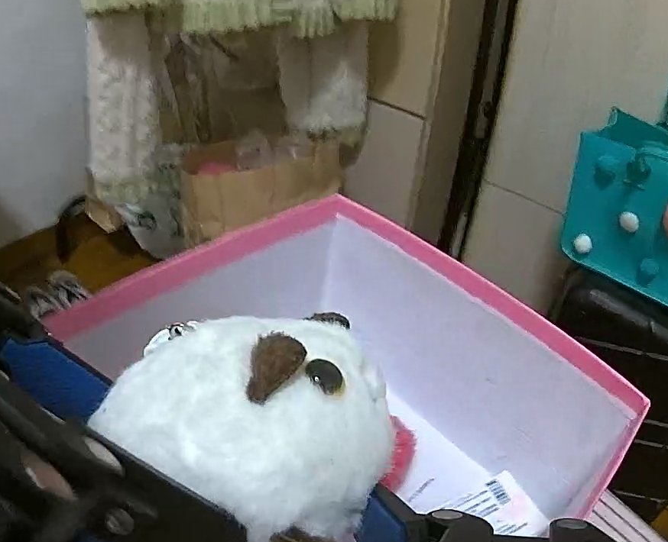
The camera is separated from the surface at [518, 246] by 40.2 in.
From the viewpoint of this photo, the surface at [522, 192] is 38.3 in away.
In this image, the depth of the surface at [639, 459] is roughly 31.1 in.
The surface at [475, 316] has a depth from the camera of 11.4 in.
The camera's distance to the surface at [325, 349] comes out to 5.1 in.
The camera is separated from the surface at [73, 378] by 6.2 in.
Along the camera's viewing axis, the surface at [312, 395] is 4.7 in out.
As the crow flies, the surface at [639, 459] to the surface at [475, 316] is 27.9 in.
